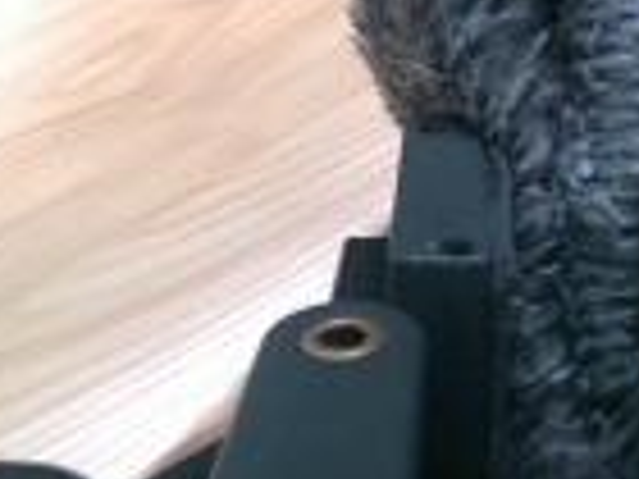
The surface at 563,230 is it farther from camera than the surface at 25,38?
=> No
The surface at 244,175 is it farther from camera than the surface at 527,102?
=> Yes
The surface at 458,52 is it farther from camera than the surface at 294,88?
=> No
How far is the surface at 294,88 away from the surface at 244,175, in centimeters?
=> It comes to 3.2 centimetres.
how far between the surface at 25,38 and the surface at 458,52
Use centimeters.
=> That's roughly 20.1 centimetres.
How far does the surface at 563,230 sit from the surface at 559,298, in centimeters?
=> I'd say 0.7 centimetres.
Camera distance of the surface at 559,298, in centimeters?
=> Looks like 9.7 centimetres.
